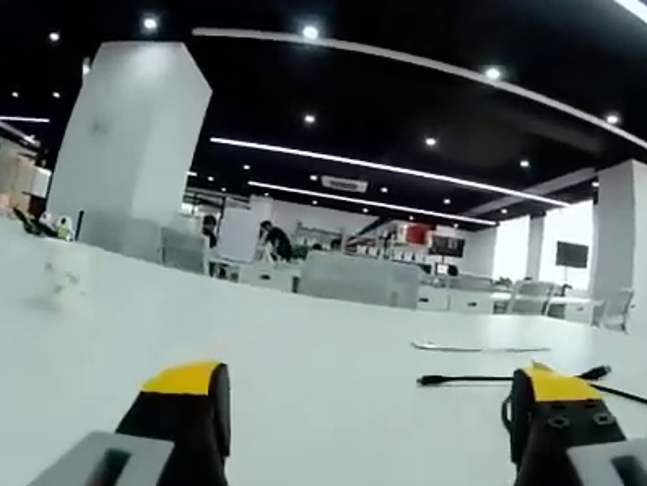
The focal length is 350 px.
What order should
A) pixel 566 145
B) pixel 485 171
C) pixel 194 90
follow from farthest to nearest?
1. pixel 485 171
2. pixel 566 145
3. pixel 194 90

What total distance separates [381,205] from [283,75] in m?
2.76

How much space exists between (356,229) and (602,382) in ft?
17.28

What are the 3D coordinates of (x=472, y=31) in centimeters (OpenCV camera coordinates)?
(125.3, -181.3, 234.2)

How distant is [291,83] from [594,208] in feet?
17.95

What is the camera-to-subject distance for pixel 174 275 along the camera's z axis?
1005mm

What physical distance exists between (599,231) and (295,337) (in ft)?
15.79

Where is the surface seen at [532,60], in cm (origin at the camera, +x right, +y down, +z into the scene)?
(192.3, -167.2, 242.3)

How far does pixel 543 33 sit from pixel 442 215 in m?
3.63

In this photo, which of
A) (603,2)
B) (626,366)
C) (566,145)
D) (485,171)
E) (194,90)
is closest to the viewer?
(626,366)

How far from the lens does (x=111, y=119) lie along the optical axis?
7.977 ft

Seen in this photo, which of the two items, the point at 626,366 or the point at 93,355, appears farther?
the point at 626,366

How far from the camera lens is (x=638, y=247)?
2809 mm

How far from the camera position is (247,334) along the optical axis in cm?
50.0

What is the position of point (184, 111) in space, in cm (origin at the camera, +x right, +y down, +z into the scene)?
(-139.5, -123.4, 298.3)

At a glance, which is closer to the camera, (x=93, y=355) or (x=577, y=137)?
(x=93, y=355)

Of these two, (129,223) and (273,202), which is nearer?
(129,223)

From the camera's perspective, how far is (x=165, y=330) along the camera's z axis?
411 mm

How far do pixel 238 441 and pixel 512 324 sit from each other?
38.20 inches

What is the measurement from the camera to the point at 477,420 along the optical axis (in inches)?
10.10

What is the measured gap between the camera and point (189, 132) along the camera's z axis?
323.2cm

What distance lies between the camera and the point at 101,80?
2.43 m

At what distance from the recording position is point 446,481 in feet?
0.53
